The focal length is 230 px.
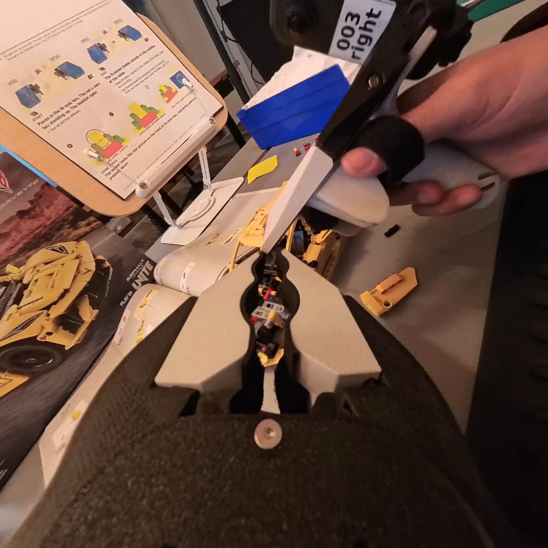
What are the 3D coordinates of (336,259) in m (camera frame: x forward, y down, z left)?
(0.253, -0.016, -0.069)

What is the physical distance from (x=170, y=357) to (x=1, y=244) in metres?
0.411

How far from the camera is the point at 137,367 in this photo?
2.65 inches

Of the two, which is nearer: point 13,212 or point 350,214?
point 350,214

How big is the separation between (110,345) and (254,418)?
42.1 cm

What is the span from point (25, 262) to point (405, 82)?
71.5cm

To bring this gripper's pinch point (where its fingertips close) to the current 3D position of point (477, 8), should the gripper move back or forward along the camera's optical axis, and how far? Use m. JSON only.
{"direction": "forward", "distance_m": 0.347}

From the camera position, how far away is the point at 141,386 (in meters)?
0.063

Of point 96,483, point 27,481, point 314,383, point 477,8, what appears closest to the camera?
point 96,483

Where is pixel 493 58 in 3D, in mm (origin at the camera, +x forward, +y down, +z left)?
(107, -100, -103)

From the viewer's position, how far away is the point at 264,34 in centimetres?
115.2

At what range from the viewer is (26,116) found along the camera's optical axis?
0.333 m

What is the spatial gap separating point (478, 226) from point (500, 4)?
613 mm

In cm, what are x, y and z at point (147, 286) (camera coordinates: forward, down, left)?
(39.5, 2.1, 21.6)

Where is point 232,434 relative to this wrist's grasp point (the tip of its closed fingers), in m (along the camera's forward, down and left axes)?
(-0.103, 0.049, 0.009)

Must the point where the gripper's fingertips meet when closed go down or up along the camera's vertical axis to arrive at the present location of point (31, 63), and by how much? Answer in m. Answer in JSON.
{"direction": "up", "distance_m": 0.298}

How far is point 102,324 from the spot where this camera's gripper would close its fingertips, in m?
0.387

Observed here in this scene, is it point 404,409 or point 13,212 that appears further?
point 13,212

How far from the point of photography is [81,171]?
1.180ft

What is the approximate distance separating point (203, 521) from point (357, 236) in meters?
0.267

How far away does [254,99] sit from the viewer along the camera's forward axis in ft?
1.861

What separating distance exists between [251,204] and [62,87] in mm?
335

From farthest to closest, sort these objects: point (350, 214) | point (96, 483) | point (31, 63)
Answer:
point (31, 63) > point (350, 214) > point (96, 483)

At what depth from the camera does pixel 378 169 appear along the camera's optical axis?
12.3cm

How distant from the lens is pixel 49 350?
0.338 meters

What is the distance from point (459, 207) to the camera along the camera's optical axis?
147 millimetres

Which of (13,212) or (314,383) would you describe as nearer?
(314,383)
